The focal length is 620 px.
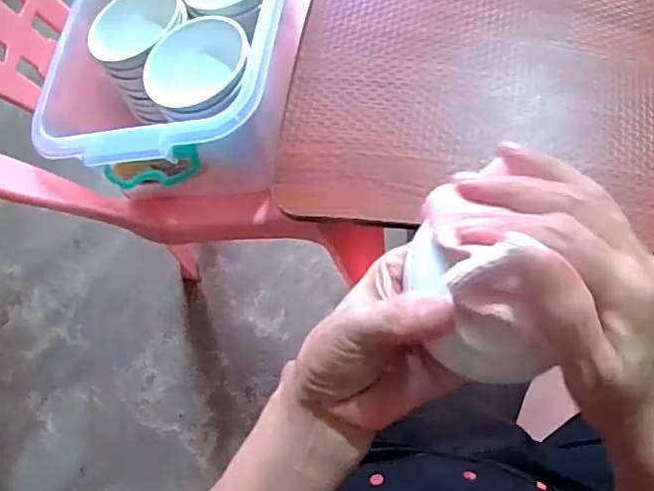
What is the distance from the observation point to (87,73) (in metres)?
0.673

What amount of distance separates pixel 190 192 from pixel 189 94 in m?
0.160

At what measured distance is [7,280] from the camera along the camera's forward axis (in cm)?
118.0

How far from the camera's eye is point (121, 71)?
1.869 ft

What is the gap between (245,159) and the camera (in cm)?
60.5

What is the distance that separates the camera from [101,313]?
3.714ft

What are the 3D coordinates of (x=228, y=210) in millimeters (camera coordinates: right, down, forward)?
(-110, -40, 677)

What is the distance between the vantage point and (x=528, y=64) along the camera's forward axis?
544 millimetres

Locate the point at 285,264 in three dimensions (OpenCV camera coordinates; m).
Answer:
(-0.075, 0.033, 1.108)

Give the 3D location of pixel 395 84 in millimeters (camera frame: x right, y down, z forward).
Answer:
(56, -149, 554)

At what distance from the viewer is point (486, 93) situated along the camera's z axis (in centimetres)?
54.2

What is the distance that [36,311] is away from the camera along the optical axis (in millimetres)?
1137

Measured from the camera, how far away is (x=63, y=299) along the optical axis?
3.752 ft

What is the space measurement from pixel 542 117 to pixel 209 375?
74.7 cm

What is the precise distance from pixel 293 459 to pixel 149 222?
1.389ft
